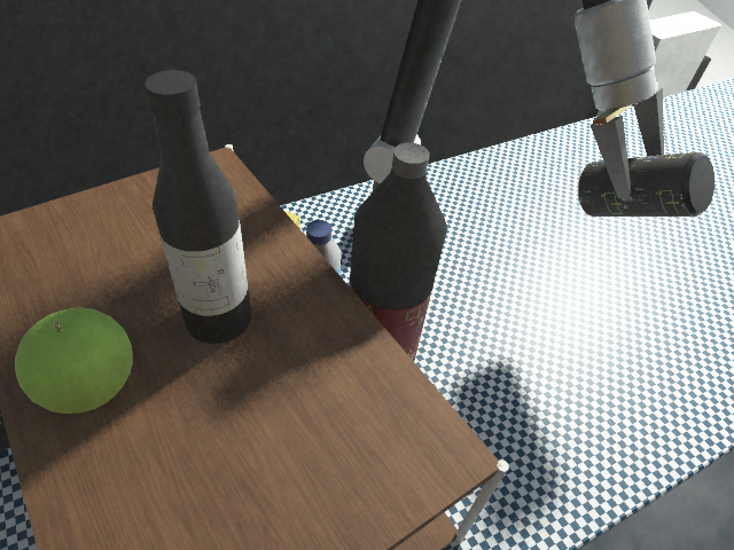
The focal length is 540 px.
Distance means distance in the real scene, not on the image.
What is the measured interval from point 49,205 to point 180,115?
1.123 ft

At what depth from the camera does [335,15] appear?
39.90 inches

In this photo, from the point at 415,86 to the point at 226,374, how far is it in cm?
39.4

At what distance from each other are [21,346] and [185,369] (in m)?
0.123

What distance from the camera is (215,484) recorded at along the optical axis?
0.394m

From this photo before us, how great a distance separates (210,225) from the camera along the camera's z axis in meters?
0.379

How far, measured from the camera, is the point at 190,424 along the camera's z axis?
0.423 meters

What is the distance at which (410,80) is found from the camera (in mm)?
633

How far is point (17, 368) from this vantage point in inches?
15.05

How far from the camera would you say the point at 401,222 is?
47.6 centimetres

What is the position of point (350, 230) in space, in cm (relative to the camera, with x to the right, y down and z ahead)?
(-2.6, -6.9, 84.5)

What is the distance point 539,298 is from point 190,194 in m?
0.558

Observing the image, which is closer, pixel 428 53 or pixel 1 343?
pixel 1 343

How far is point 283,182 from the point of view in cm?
122.9

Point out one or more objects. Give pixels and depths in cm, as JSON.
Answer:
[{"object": "bottle", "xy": [399, 248], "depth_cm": 48.4}, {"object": "can", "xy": [650, 187], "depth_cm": 57.9}]

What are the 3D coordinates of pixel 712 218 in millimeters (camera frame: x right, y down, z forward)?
(578, -95, 931)
